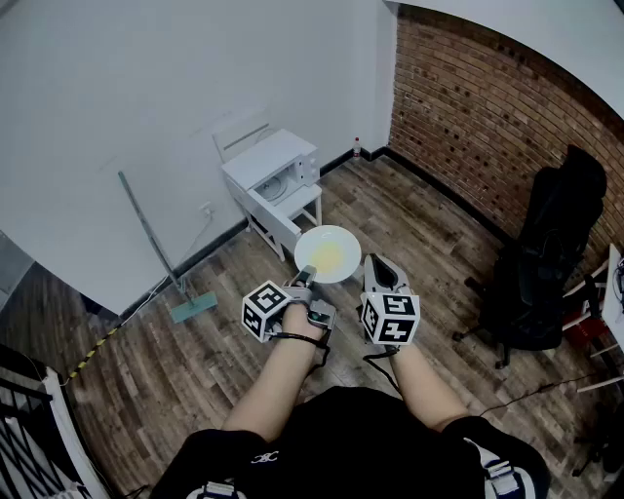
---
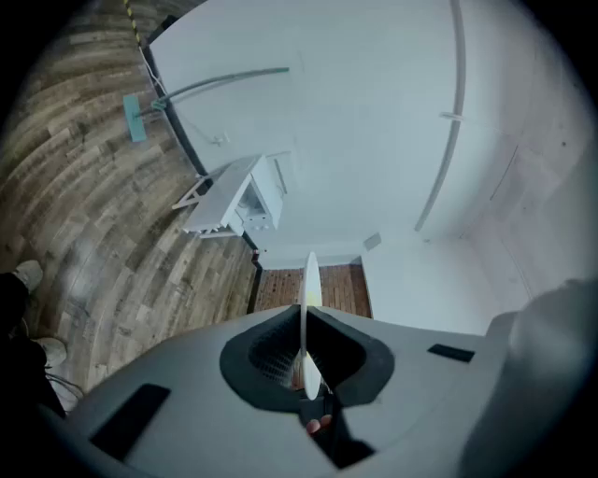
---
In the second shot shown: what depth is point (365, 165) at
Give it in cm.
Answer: 94
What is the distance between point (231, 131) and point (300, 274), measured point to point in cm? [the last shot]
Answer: 162
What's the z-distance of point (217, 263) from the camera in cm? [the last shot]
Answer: 123
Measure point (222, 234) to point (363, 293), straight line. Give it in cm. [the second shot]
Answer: 152
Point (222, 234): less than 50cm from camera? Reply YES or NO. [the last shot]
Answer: NO
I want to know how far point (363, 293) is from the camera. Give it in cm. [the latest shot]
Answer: 143
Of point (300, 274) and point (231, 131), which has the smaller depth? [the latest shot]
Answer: point (231, 131)
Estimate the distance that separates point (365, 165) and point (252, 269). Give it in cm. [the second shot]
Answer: 174
